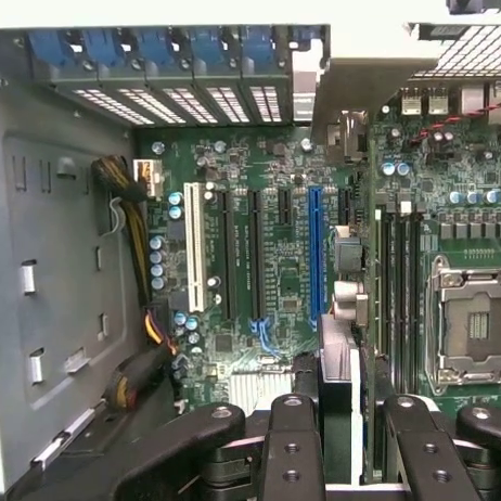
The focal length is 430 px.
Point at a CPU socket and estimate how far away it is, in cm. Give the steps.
Location: (476, 308)
Edge pixels: (477, 269), (478, 383)
Span in pixels = sqrt((478 - 477)**2 + (383 - 269)**2) = 114 px
Real span ~ 8.3 cm
Distance = focal length * real span / span in pixels = 430 * 8.3 / 114 = 31.3 cm
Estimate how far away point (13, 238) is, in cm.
16.5
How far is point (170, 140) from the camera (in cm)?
28.6
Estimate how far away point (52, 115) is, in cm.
19.2
